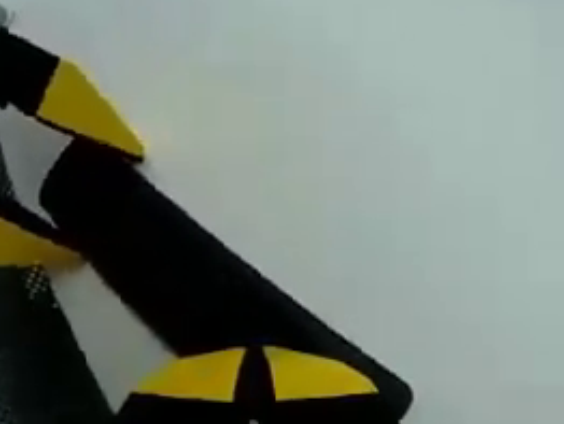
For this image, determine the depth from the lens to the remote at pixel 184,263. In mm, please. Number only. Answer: 148
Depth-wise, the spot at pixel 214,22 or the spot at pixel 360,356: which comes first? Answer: spot at pixel 360,356
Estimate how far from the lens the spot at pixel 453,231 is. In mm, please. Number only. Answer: 139
